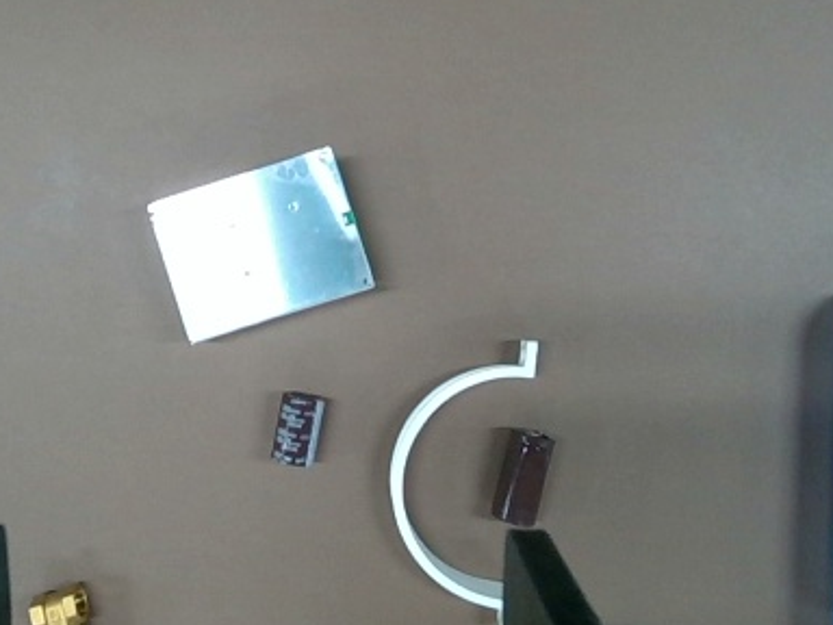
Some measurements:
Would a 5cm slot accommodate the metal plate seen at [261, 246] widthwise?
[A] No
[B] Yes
[A] No
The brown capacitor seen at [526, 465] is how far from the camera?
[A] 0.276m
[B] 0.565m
[B] 0.565m
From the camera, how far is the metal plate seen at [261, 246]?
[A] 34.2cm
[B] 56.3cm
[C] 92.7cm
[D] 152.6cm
[B] 56.3cm
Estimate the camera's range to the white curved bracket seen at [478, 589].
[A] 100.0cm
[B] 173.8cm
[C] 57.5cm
[C] 57.5cm
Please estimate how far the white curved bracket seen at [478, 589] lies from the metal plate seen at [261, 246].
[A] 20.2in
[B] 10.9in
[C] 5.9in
[B] 10.9in
